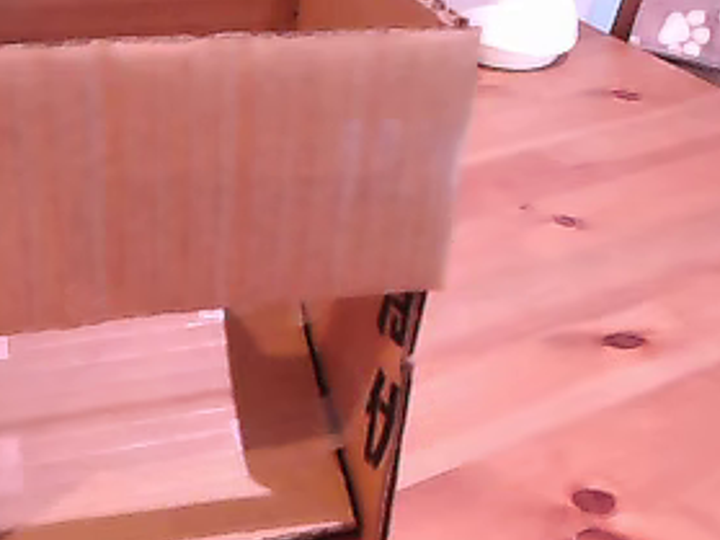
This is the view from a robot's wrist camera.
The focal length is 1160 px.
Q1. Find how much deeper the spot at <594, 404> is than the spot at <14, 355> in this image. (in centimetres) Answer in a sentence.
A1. Subtracting the depth of the spot at <14, 355> from that of the spot at <594, 404> gives 8.5 centimeters.

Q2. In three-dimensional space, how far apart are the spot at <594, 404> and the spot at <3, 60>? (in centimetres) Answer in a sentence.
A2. Going straight from the spot at <594, 404> to the spot at <3, 60> covers 28.9 centimeters.

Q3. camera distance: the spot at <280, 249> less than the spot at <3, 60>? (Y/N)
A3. N

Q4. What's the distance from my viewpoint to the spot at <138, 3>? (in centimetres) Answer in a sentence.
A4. The distance from the camera to the spot at <138, 3> is 34.5 centimeters.

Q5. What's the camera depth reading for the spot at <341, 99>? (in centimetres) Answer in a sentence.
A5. The z-distance from the camera to the spot at <341, 99> is 25.7 centimeters.

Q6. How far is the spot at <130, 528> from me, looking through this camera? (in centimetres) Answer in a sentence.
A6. The image puts the spot at <130, 528> at a depth of 34.6 centimeters.

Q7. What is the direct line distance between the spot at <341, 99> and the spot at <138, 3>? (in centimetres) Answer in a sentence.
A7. From the spot at <341, 99> to the spot at <138, 3> it is 11.3 centimeters.

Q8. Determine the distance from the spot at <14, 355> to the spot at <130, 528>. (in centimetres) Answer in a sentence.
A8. The spot at <130, 528> lies at a distance from the spot at <14, 355> of about 6.7 centimeters.

